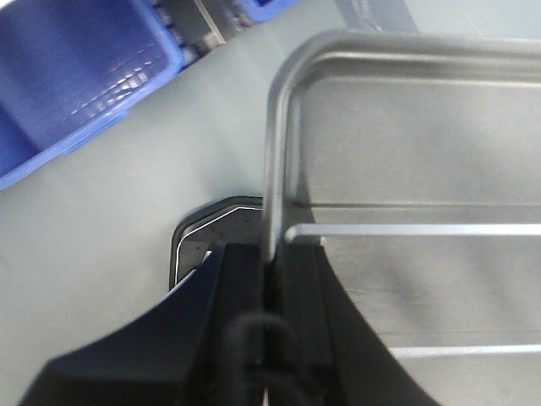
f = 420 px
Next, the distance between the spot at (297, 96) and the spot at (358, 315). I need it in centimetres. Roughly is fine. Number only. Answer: 7
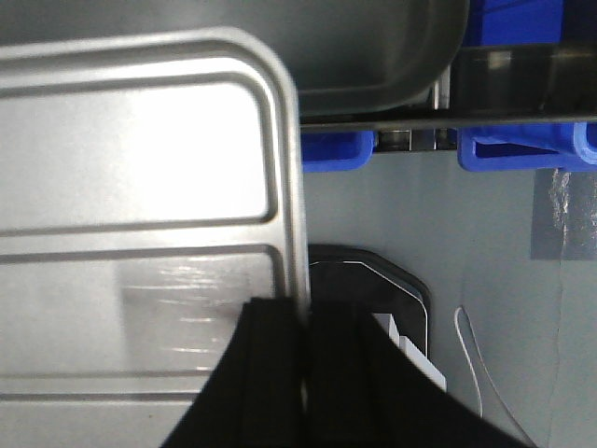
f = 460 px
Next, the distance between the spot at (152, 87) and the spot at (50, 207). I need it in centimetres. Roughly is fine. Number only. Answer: 4
